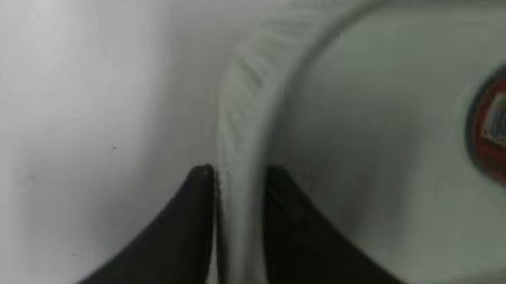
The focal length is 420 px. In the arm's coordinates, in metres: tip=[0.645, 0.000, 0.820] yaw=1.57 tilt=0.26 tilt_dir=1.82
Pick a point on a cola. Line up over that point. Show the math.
Cola: pixel (490, 125)
Where the gripper would land: (211, 144)
Offset right in the picture ≈ 0.112 m
Offset up in the picture ≈ 0.003 m
Picture right, in the arm's axes = (cos(yaw), sin(yaw)) = (cos(1.57), sin(1.57)) = (0.001, 1.000)
Picture up, in the arm's axes = (-sin(yaw), cos(yaw)) = (-1.000, 0.001)
Move = offset right × picture right + offset up × picture up = 0.112 × (0.001, 1.000) + 0.003 × (-1.000, 0.001) = (-0.003, 0.112) m
Goal = tip + move = (0.645, 0.000) + (-0.003, 0.112) = (0.642, 0.112) m
Distance to move = √((-0.003)² + 0.112²) = 0.112 m
Already lined up (within 0.02 m)? 0.112 ≥ 0.02, so no
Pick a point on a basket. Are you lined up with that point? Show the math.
Basket: pixel (246, 100)
Where the gripper would land: (211, 144)
Offset right in the picture ≈ 0.013 m
Offset up in the picture ≈ 0.016 m
Picture right, in the arm's axes = (cos(yaw), sin(yaw)) = (cos(1.57), sin(1.57)) = (0.001, 1.000)
Picture up, in the arm's axes = (-sin(yaw), cos(yaw)) = (-1.000, 0.001)
Move = offset right × picture right + offset up × picture up = 0.013 × (0.001, 1.000) + 0.016 × (-1.000, 0.001) = (-0.016, 0.013) m
Goal = tip + move = (0.645, 0.000) + (-0.016, 0.013) = (0.629, 0.013) m
Distance to move = √((-0.016)² + 0.013²) = 0.021 m
Lined up (within 0.02 m)? 0.021 ≥ 0.02, so no
